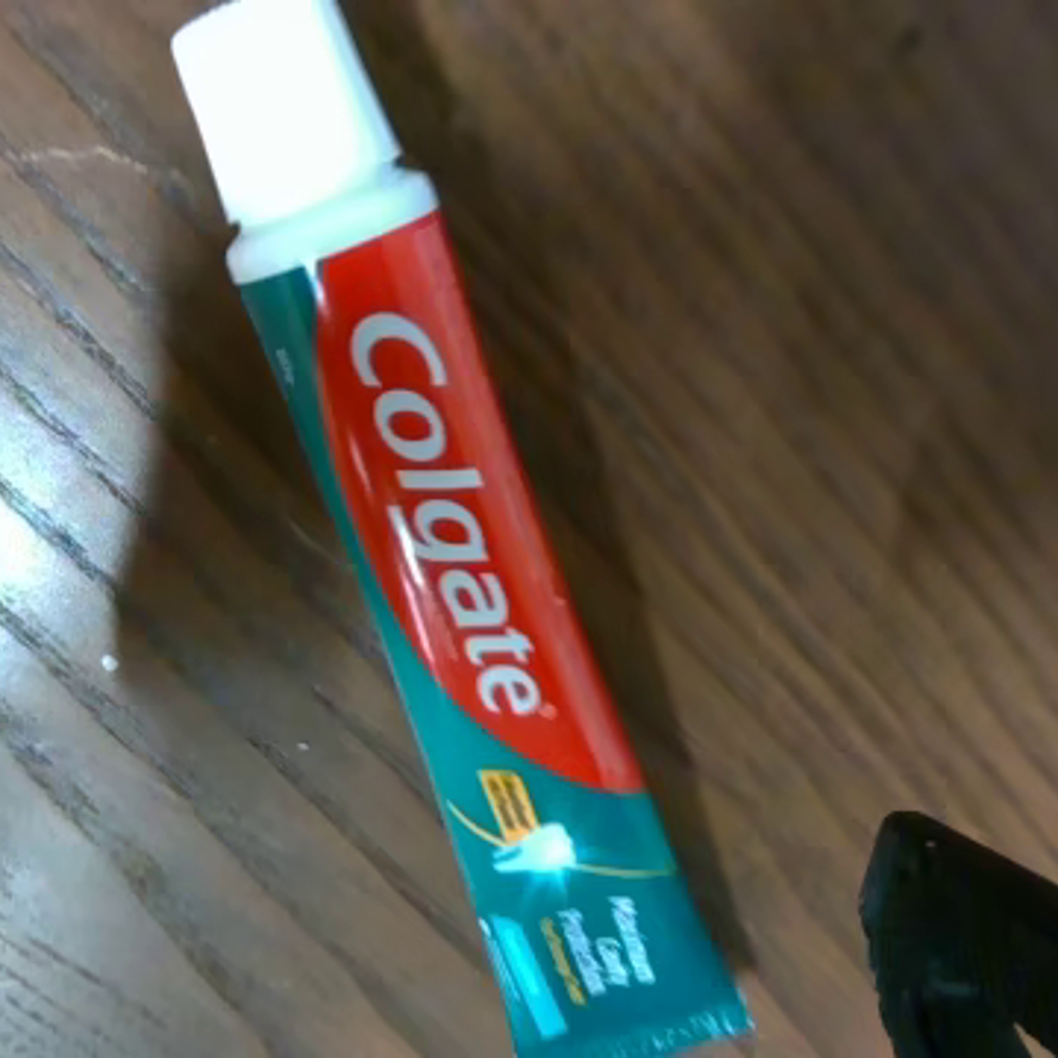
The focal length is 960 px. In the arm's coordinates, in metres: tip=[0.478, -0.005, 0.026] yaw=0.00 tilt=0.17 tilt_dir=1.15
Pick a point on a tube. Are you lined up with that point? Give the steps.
Tube: at (601, 950)
Spot straight below the gripper: (365, 709)
Error right in the picture ≈ 0.031 m
Error up in the picture ≈ -0.030 m
Picture right, in the arm's axes = (cos(yaw), sin(yaw)) = (cos(0.00), sin(0.00)) = (1.000, 0.000)
Picture up, in the arm's axes = (-sin(yaw), cos(yaw)) = (0.000, 1.000)
Move = error right × picture right + error up × picture up = 0.031 × (1.000, 0.000) + (-0.030) × (0.000, 1.000) = (0.031, -0.030) m
Goal = tip + move = (0.478, -0.005) + (0.031, -0.030) = (0.509, -0.035) m
Length of the move = √(0.031² + (-0.030)²) = 0.043 m
Lined up (within 0.02 m)? 0.043 ≥ 0.02, so no
